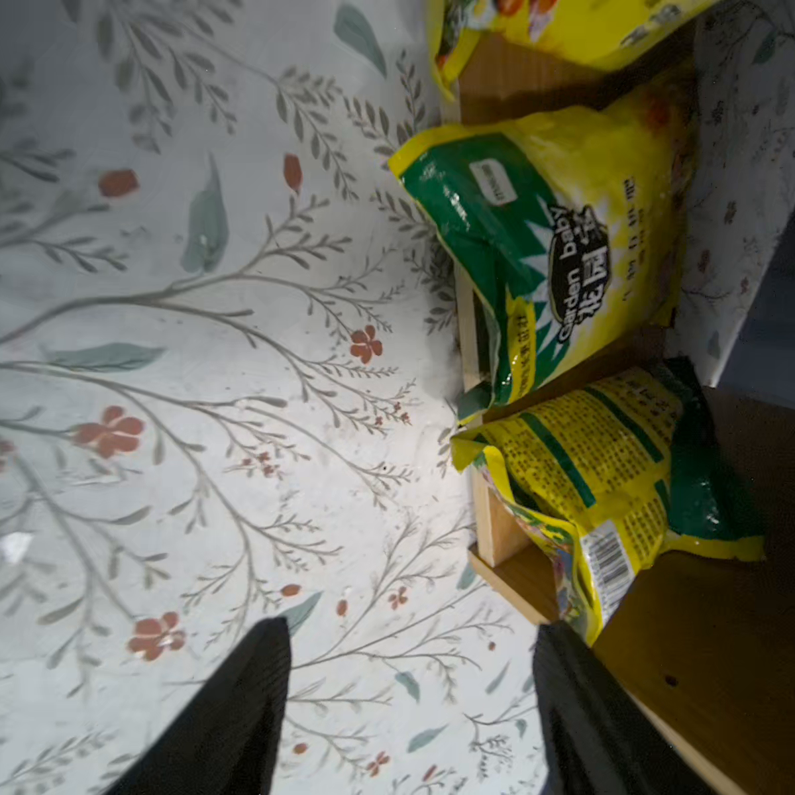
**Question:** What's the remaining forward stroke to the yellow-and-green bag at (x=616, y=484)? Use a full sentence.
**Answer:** Counting only the direction the gripper points, the yellow-and-green bag at (x=616, y=484) is ahead of the jaw tips by 90 millimetres.

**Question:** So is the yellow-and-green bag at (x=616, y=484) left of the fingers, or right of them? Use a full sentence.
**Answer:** Relative to the gripper, the yellow-and-green bag at (x=616, y=484) is on the right.

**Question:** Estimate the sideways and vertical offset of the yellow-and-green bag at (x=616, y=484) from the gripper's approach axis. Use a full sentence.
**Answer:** In the tool frame, pointing the fingers straight at the yellow-and-green bag at (x=616, y=484) calls for a shift of 83 millimetres to the right and 30 millimetres down.

